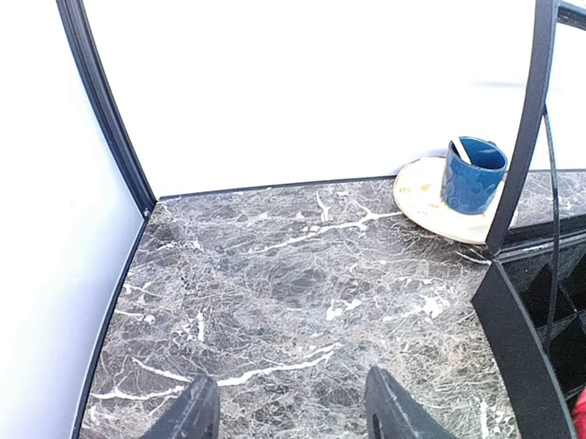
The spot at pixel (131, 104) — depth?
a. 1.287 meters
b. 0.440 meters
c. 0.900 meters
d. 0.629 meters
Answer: b
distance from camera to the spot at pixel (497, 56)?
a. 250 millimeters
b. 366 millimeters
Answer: b
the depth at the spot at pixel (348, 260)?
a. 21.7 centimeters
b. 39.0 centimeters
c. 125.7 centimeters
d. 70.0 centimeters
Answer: b
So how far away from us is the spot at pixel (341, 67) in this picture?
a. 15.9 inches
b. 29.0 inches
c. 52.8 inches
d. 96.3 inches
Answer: a
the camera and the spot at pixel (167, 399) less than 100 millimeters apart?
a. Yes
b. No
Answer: b
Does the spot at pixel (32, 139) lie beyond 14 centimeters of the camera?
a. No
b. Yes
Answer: b
